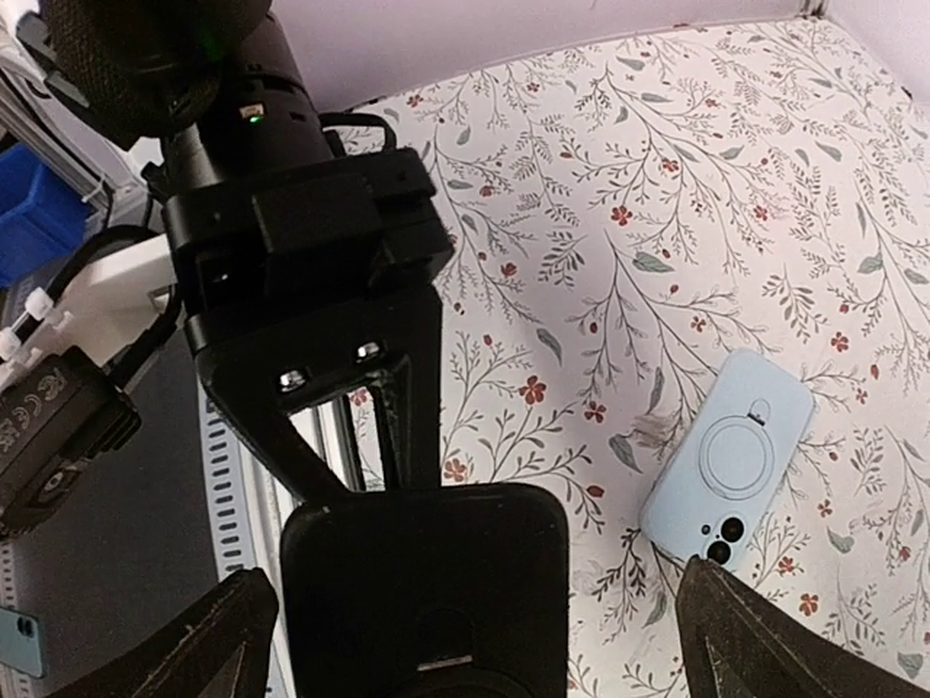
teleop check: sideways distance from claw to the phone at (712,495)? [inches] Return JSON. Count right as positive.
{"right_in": 6.2}
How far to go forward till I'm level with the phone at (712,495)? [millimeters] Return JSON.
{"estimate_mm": 153}
